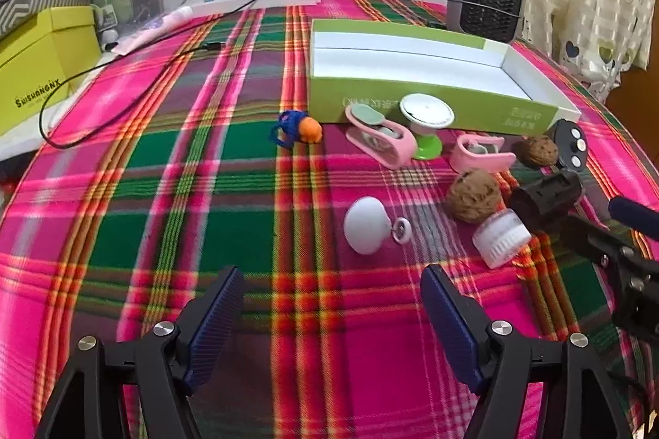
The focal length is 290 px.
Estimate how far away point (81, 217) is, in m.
0.140
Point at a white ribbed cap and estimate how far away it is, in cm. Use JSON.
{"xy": [502, 237], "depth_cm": 11.8}
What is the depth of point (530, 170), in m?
0.183
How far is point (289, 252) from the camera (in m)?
0.137
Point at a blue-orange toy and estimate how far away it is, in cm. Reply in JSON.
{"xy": [296, 128], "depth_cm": 17.4}
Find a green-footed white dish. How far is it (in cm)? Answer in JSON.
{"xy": [426, 121], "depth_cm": 15.9}
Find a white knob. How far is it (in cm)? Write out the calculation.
Pixel: (367, 224)
Edges: (348, 243), (384, 207)
Size in the image = √((384 − 348)² + (243 − 207)²) = 51 px
True size ≈ 2.3 cm
Distance = focal length × true size ÷ size in the image = 290 × 2.3 ÷ 51 = 13.1 cm
